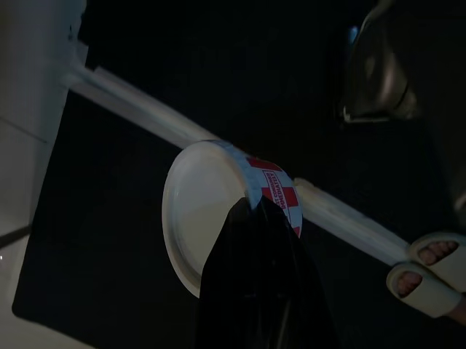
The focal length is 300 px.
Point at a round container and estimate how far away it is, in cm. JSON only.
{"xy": [211, 174], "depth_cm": 13.6}
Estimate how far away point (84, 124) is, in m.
0.551
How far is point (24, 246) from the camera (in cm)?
71.6
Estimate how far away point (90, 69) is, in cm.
50.0
